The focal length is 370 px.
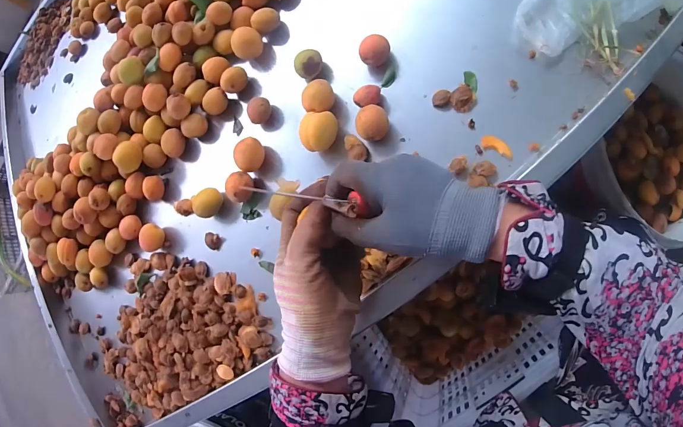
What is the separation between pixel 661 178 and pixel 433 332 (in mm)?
526

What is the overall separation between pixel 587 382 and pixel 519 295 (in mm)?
191

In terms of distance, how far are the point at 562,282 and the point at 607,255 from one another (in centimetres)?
4.1

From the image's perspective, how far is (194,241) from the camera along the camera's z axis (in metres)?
0.47

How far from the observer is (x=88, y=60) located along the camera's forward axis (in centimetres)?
57.9

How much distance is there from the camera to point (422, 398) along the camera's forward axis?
67.1cm

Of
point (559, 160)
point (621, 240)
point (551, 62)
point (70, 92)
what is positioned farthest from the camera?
point (70, 92)

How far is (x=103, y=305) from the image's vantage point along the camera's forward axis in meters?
0.52

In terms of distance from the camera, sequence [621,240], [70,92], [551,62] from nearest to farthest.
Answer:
[621,240], [551,62], [70,92]

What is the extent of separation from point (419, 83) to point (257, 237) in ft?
0.87

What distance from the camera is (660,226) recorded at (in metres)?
0.42

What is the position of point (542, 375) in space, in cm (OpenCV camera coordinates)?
(30.3, 24.8, 45.0)

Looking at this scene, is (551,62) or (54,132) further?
(54,132)

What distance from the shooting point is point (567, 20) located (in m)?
0.34

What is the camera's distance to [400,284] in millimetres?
351

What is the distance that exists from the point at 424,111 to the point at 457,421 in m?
0.48

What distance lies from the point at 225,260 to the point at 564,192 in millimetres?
501

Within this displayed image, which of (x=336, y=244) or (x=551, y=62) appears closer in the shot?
(x=336, y=244)

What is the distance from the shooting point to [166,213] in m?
0.49

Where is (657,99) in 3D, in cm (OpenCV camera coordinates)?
(56.6, -19.2, 43.9)

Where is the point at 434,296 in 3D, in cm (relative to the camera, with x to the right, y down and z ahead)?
(18.6, 16.6, 70.4)

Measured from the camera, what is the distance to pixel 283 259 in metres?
0.28
